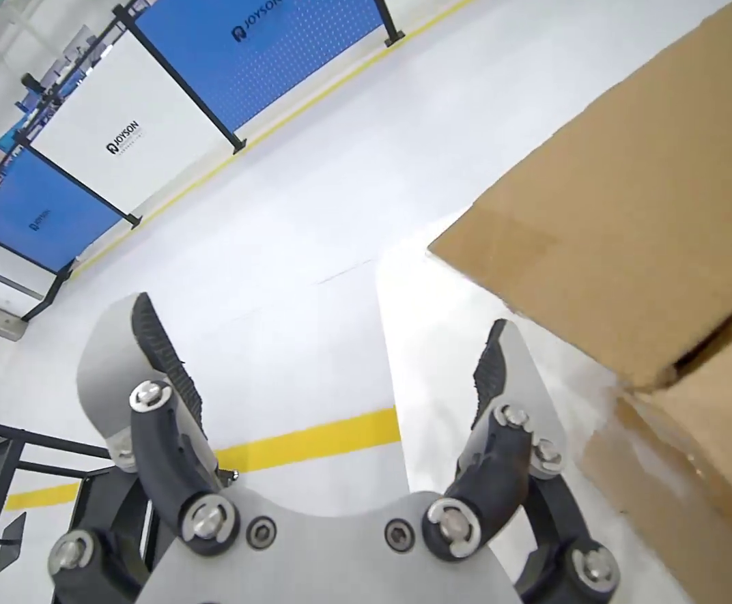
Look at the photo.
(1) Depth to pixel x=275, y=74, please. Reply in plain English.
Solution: Depth: 2.29 m.
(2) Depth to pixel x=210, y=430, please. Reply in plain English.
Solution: Maybe 1.23 m.
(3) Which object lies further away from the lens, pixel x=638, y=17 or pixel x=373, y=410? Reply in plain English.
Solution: Farther: pixel x=638, y=17
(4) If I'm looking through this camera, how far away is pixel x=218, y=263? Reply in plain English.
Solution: The depth is 1.83 m.
